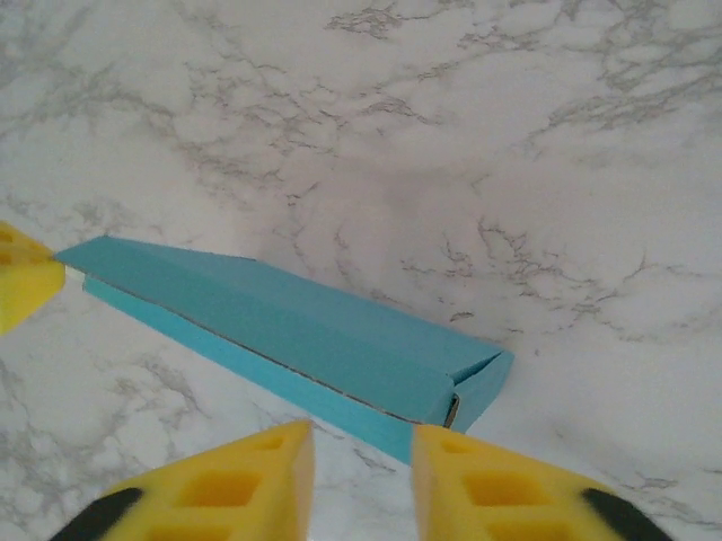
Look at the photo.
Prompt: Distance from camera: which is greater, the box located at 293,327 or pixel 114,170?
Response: pixel 114,170

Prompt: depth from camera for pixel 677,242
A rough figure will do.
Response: roughly 0.24 meters

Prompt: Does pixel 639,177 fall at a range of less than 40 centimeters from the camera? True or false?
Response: true

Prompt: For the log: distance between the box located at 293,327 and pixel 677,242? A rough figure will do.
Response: roughly 0.21 meters

